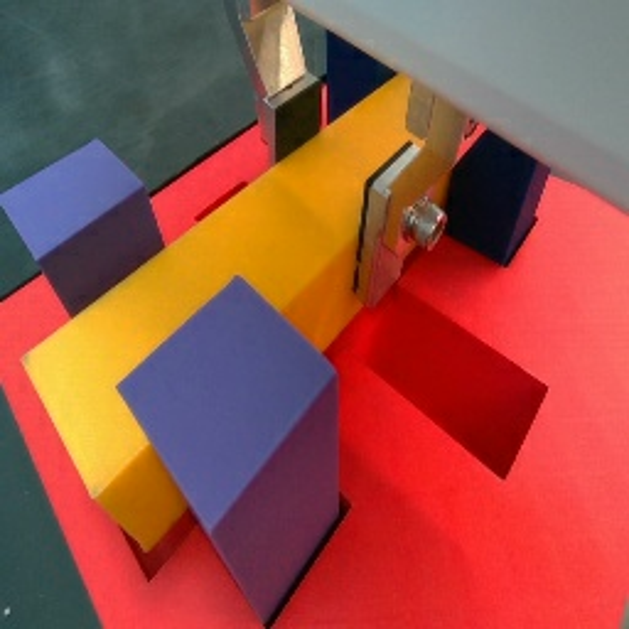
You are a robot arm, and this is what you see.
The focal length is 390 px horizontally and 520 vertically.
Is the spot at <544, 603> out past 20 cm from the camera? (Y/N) N
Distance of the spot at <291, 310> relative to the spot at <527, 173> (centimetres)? Roughly 9.7 cm
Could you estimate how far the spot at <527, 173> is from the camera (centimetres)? Roughly 13.8 cm
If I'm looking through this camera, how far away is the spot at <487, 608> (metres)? Roughly 0.097 m
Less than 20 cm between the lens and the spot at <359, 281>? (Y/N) Y
